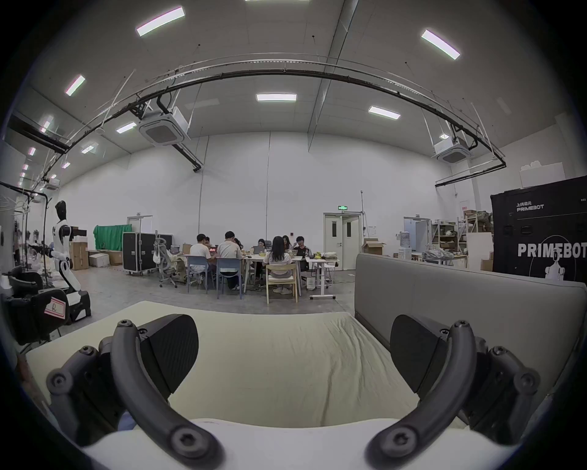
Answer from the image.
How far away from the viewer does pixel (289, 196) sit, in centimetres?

610.3 centimetres

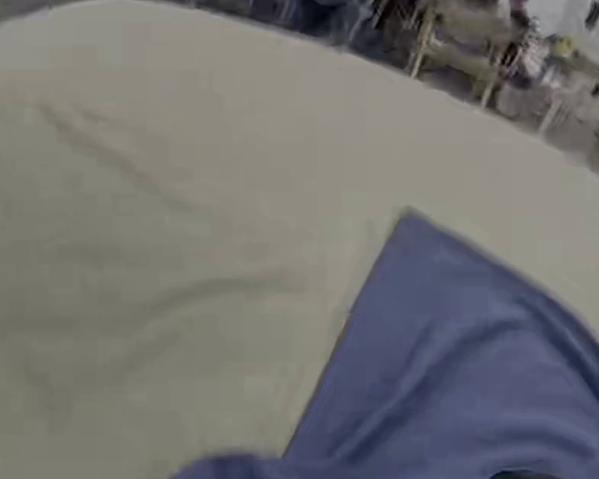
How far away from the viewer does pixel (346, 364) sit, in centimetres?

33.8 centimetres

